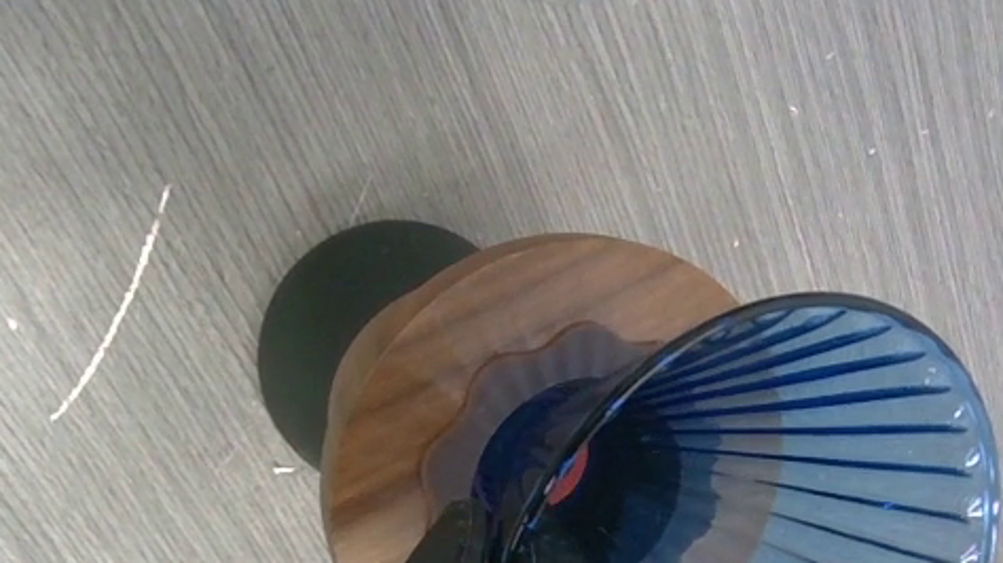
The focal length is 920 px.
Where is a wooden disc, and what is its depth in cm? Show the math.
Position in the image: (496, 305)
Edges: (321, 494), (641, 243)
Apparent size = √((641 - 321)² + (494 - 243)²) = 407 px
True size ≈ 7.5 cm
Depth = focal length · true size / apparent size = 920 · 7.5 / 407 = 17.0 cm
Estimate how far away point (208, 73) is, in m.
0.27
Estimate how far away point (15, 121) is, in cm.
25.4
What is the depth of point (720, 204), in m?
0.34
